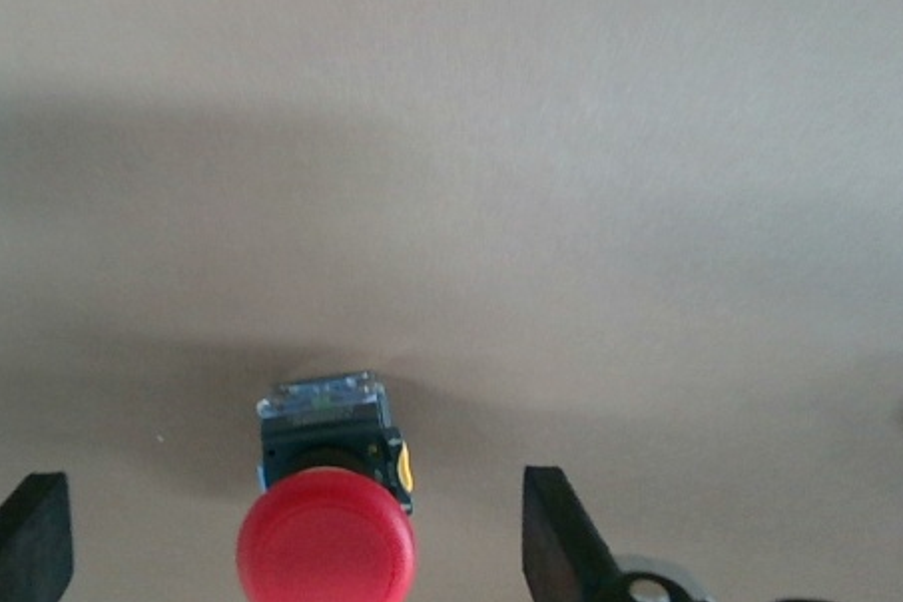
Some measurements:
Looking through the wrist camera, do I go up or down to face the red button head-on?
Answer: Down
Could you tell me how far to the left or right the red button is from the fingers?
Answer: Right by 0.6 cm
